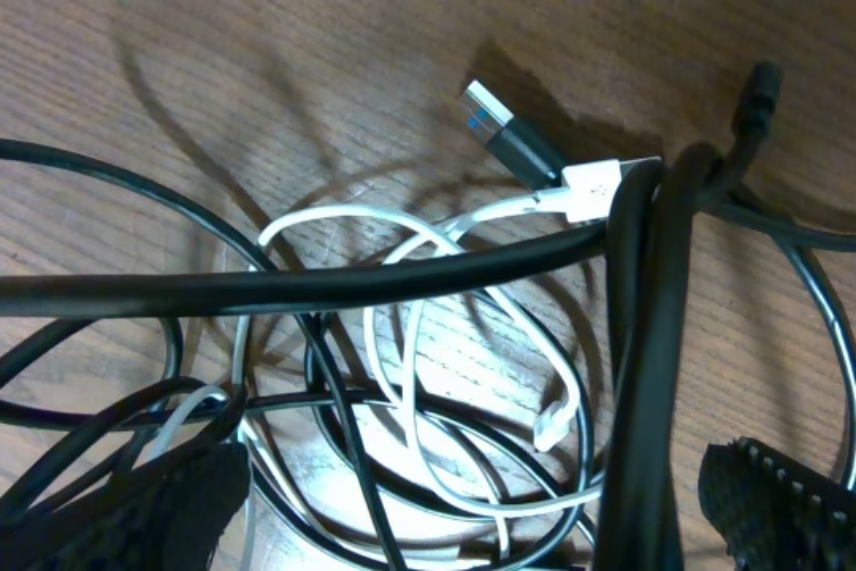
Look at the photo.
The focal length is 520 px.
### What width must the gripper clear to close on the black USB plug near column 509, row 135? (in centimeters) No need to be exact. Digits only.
1

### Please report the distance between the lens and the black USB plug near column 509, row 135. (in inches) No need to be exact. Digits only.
5

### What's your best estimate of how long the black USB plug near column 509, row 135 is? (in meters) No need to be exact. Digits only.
0.03

